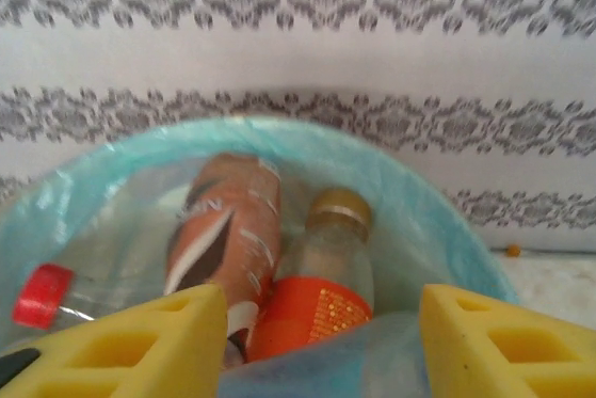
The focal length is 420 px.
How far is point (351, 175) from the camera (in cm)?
24.7
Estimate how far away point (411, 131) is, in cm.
38.3
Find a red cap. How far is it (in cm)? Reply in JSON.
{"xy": [41, 295], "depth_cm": 20.1}
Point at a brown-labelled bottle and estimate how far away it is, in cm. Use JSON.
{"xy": [225, 227], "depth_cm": 19.6}
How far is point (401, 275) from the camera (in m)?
0.24
